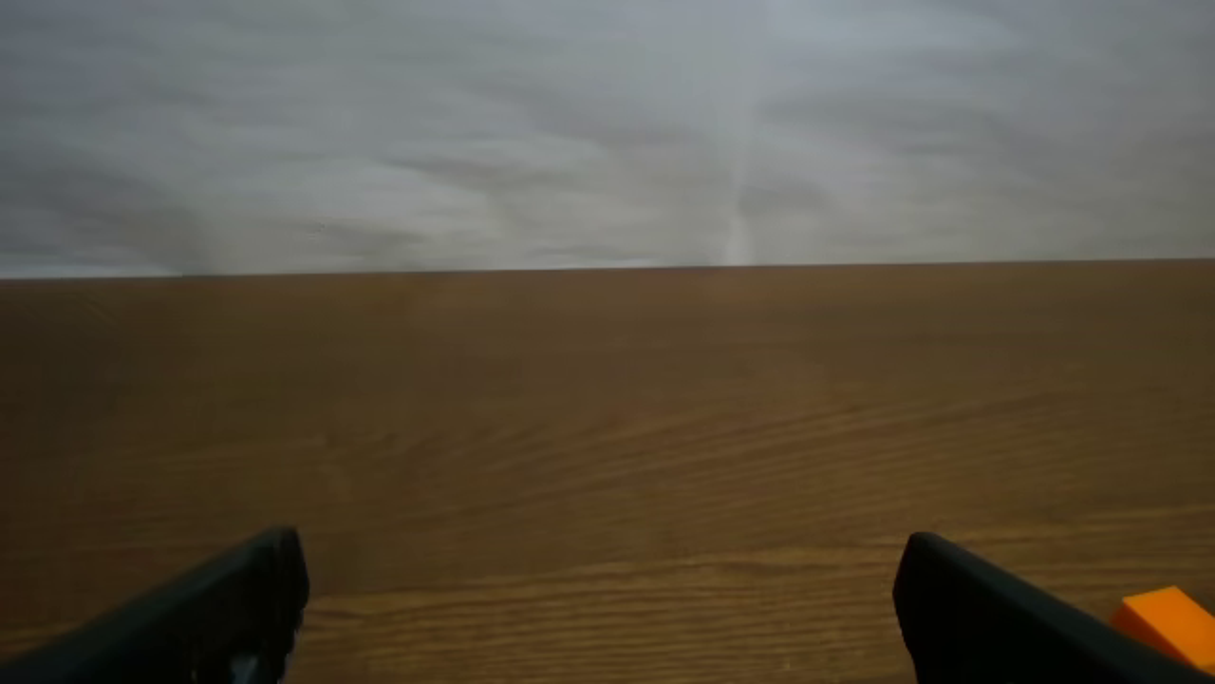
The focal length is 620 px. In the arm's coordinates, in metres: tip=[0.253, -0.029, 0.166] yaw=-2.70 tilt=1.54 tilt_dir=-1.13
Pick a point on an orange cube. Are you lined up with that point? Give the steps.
Orange cube: at (1168, 622)
Where the gripper would land if lowered vertically: below the picture
Gap right in the picture ~ 0.203 m
Gap up in the picture ~ 0.089 m
Picture right, in the arm's axes = (cos(yaw), sin(yaw)) = (cos(-2.70), sin(-2.70)) = (-0.904, -0.427)
Picture up, in the arm's axes = (-sin(yaw), cos(yaw)) = (0.427, -0.904)
Move = gap right * picture right + gap up * picture up = 0.203 * (-0.904, -0.427) + 0.089 * (0.427, -0.904) = (-0.146, -0.167) m
New position = tip + move = (0.253, -0.029) + (-0.146, -0.167) = (0.107, -0.196) m
Distance to move = sqrt((-0.146)**2 + (-0.167)**2) = 0.222 m
Lined up (within 0.02 m)? 0.222 >= 0.02, so no
